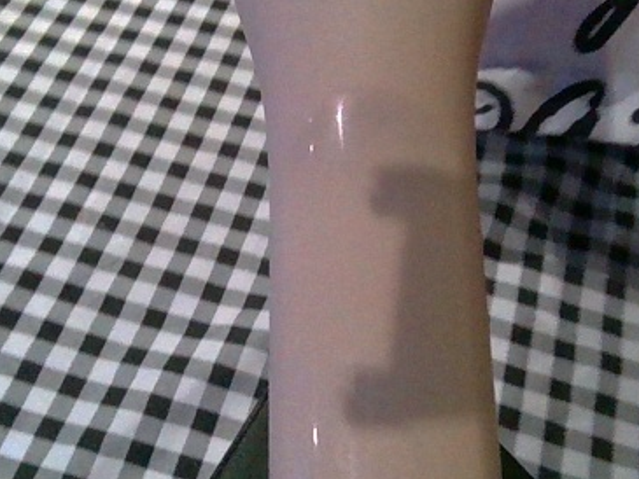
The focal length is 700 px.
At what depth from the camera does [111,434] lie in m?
0.285

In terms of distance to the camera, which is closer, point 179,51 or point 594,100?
point 594,100

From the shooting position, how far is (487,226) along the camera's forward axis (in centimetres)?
35.4

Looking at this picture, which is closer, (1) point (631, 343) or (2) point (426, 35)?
(2) point (426, 35)

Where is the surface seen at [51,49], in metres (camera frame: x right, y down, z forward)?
(-0.155, -0.110, 0.395)

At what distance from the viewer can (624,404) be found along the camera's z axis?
1.038ft

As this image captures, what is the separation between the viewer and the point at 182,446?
0.949 feet

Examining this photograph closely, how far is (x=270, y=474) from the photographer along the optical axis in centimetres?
7.5

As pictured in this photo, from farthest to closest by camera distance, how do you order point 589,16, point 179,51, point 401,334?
point 179,51 > point 589,16 > point 401,334

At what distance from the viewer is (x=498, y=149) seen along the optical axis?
0.378 m

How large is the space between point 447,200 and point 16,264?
0.295 meters

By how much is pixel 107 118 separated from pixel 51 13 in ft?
0.296

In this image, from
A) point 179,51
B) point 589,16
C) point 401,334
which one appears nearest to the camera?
point 401,334

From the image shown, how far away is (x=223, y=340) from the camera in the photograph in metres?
0.309

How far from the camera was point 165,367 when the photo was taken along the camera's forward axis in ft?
0.989

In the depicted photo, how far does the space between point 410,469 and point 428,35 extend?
48mm

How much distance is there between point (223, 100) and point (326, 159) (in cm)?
32.1

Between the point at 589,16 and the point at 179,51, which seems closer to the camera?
the point at 589,16

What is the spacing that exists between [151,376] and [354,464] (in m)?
0.247

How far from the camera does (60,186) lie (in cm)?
35.0

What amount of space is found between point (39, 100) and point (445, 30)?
1.124ft

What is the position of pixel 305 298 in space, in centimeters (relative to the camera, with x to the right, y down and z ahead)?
(-0.2, 0.6, 7.5)

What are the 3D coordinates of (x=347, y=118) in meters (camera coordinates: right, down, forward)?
(0.003, -0.013, 0.077)
